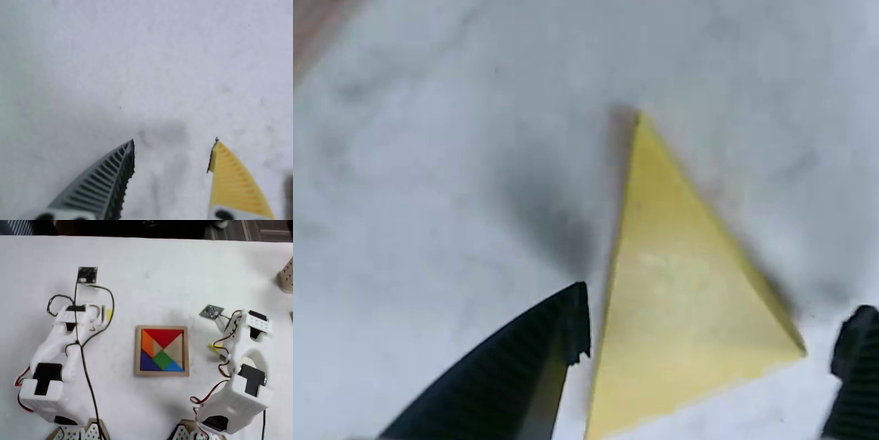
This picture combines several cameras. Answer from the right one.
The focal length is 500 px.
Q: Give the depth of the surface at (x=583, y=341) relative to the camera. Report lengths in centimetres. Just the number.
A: 12.9
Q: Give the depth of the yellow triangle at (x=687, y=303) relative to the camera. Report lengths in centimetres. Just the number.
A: 13.2
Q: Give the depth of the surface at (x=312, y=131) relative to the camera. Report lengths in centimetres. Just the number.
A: 13.4
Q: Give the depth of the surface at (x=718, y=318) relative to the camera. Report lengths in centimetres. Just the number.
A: 13.2
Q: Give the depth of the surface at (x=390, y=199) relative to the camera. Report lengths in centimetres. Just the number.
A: 13.8
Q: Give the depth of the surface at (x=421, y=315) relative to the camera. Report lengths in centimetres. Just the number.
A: 15.3
